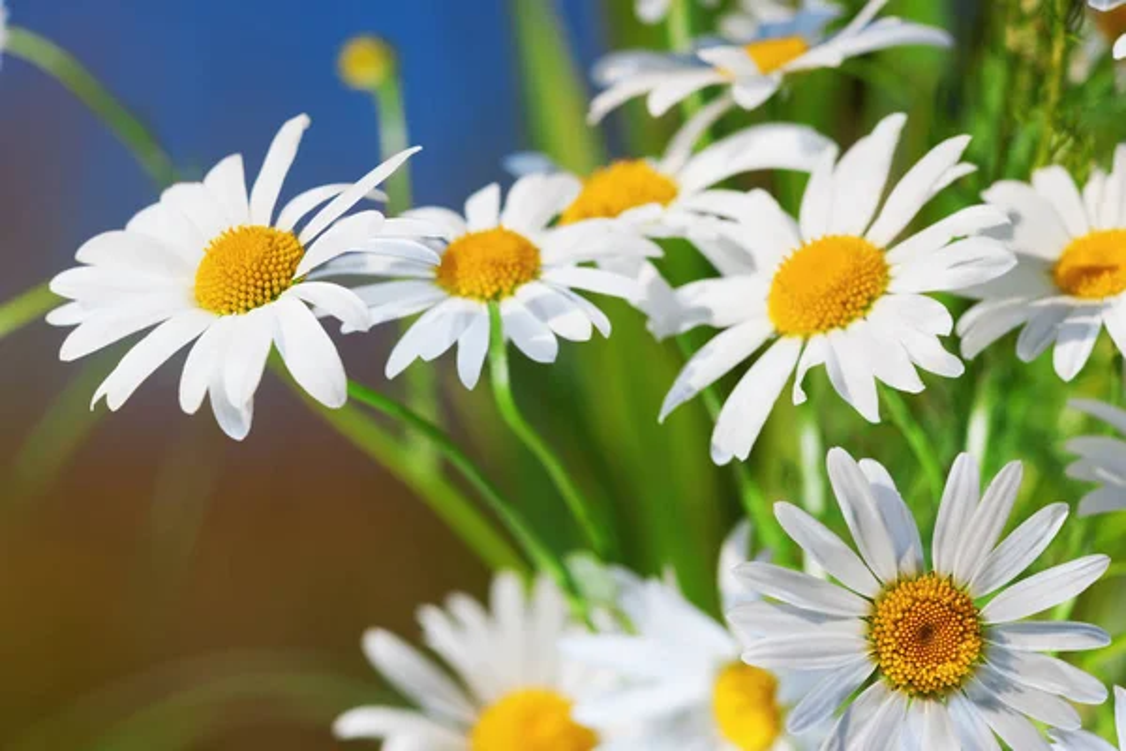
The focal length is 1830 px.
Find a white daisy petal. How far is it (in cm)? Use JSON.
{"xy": [802, 590], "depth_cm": 22.6}
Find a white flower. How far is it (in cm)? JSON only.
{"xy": [224, 284], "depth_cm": 23.8}
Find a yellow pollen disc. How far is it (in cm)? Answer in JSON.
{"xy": [926, 635], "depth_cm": 22.9}
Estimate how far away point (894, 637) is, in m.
0.229
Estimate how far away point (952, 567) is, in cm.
23.2
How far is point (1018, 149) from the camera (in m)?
0.273
